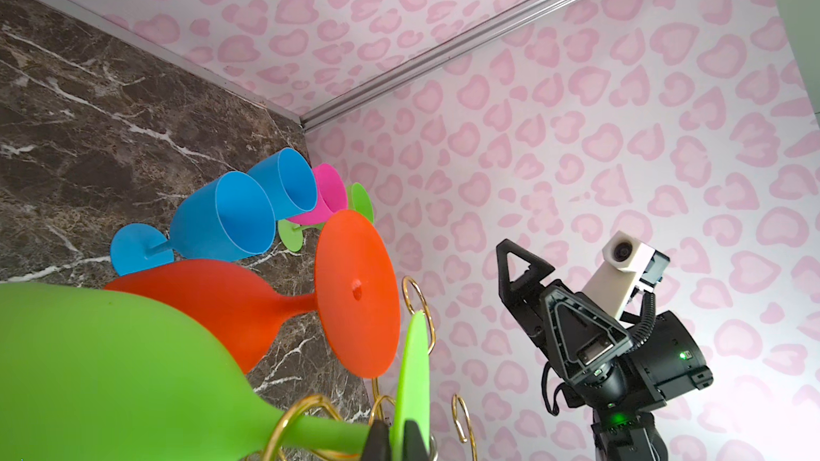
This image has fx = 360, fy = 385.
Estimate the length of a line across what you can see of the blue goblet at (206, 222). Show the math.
Physical size: about 18.4 cm
Edges: (110, 248), (271, 206)
Size in pixels = sqrt((271 - 110)^2 + (248 - 206)^2) = 166 px
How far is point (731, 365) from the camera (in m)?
0.663
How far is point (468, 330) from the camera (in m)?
0.827
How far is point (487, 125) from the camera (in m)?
0.797
